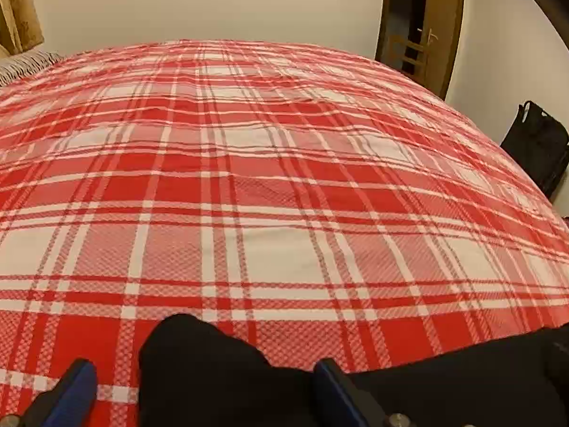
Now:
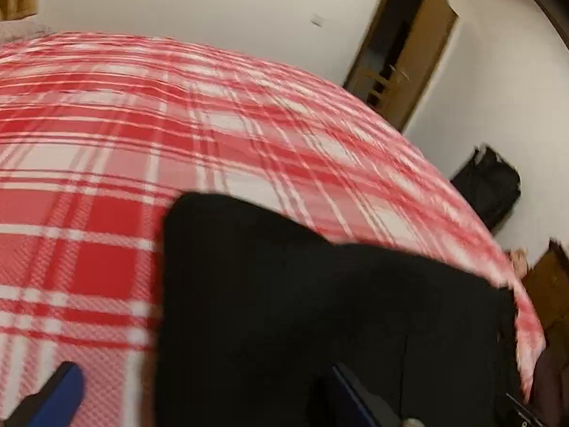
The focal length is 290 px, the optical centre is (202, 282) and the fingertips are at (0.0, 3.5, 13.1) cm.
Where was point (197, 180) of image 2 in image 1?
[202, 253]
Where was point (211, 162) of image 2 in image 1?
[223, 215]
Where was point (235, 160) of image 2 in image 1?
[258, 203]
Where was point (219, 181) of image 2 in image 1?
[234, 247]
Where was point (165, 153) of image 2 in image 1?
[159, 215]
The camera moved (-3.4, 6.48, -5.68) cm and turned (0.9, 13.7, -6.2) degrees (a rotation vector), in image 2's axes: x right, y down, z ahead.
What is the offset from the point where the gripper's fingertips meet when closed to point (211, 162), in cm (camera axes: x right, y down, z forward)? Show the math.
In image 1: (223, 215)
Lens distortion: too large to triangulate
Estimated depth ≈ 24.1 cm
Right of the camera ≈ 0.8 cm
Down from the camera ≈ -10.6 cm
From the fingertips = (right, down, depth) − fingertips = (0.8, -10.6, 24.1) − (0.0, 3.5, 13.1) = (0.8, -14.1, 11.0) cm
Would closing now pinch that exact spot? no
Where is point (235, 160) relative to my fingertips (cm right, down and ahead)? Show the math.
In image 1: (258, 203)
Lens distortion: too large to triangulate
Estimated depth ≈ 25.6 cm
Right of the camera ≈ 3.2 cm
Down from the camera ≈ -11.5 cm
From the fingertips = (right, down, depth) − fingertips = (3.2, -11.5, 25.6) − (0.0, 3.5, 13.1) = (3.2, -15.0, 12.5) cm
Would closing now pinch that exact spot? no
